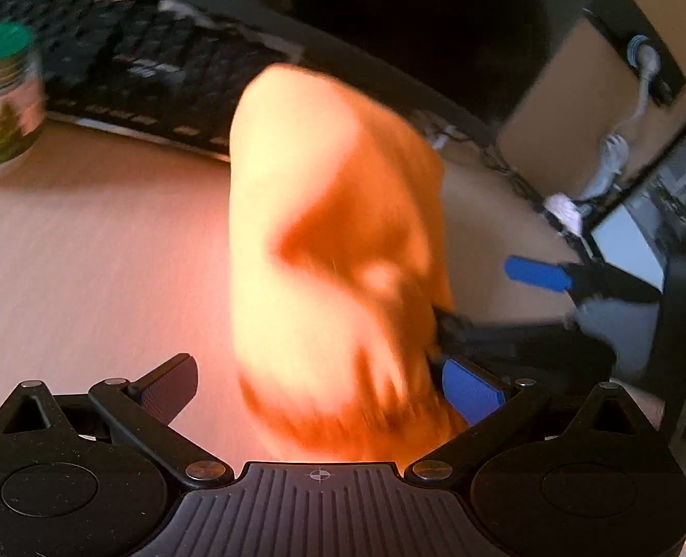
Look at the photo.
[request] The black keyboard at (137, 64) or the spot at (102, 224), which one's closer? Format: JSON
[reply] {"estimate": "spot at (102, 224)"}
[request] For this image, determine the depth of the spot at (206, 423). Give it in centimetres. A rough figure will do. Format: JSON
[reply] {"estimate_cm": 16}
